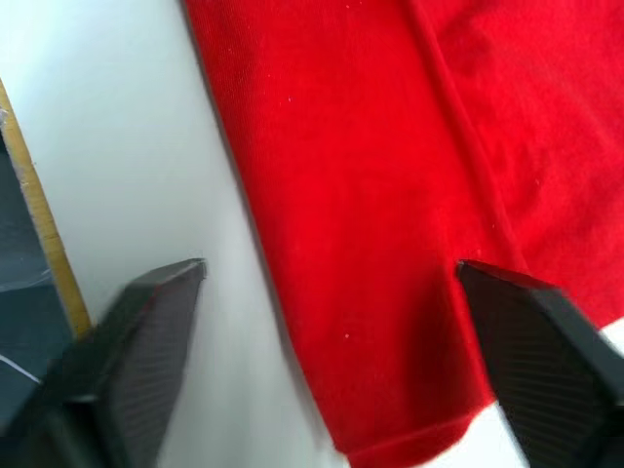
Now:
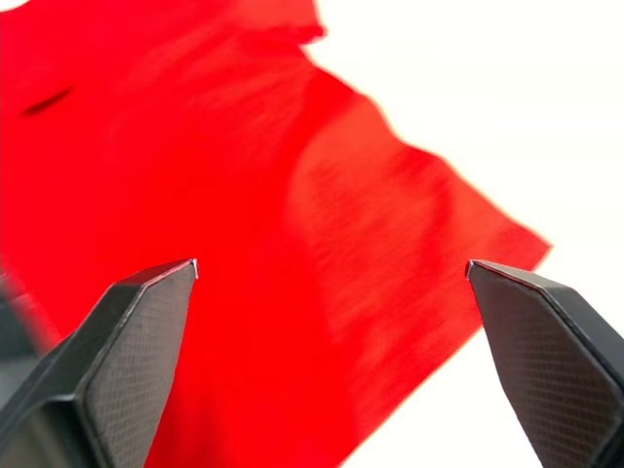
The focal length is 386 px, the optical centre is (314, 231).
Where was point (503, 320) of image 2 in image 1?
on the gripper
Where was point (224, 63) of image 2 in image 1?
out of view
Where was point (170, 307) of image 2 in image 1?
on the gripper
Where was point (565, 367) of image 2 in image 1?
on the gripper
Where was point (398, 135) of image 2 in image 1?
out of view
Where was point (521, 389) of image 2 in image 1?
on the gripper
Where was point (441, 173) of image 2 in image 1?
out of view
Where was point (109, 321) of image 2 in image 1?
on the gripper
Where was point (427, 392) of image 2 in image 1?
out of view
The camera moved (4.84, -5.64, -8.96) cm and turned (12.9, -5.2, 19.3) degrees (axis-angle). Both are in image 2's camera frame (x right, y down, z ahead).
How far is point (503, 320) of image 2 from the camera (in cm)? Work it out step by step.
Match in image 1: it moves with the camera, so can't triangulate
Depth by eye ≈ 8.6 cm
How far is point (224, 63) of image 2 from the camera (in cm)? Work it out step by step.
Match in image 1: out of view, so can't triangulate
Depth by eye ≈ 29.6 cm
